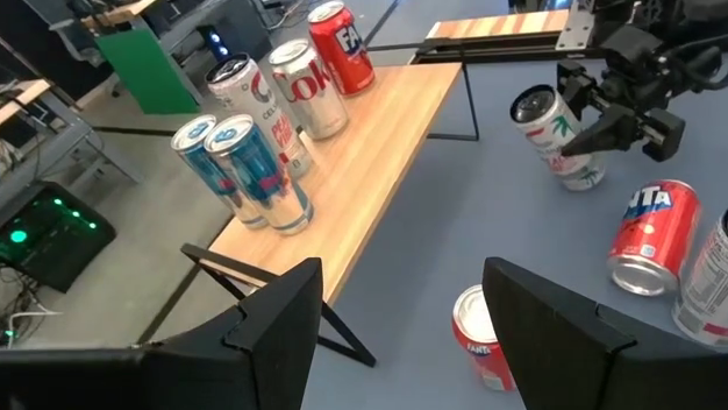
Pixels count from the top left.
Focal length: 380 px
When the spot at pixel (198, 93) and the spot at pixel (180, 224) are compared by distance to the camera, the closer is the spot at pixel (180, 224).
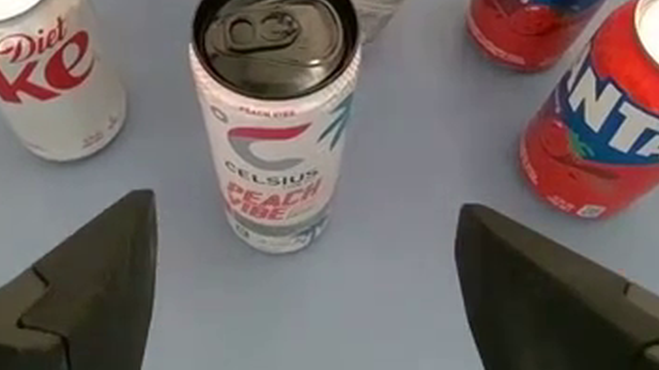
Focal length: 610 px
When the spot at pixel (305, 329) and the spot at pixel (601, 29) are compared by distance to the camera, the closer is the spot at pixel (601, 29).
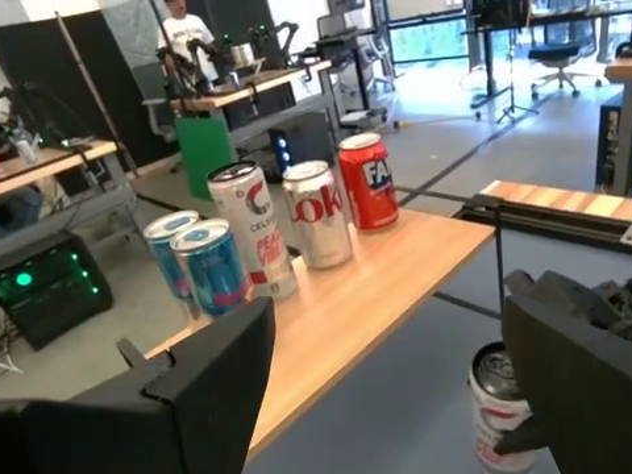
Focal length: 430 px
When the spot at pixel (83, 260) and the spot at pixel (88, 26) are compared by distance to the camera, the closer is the spot at pixel (83, 260).
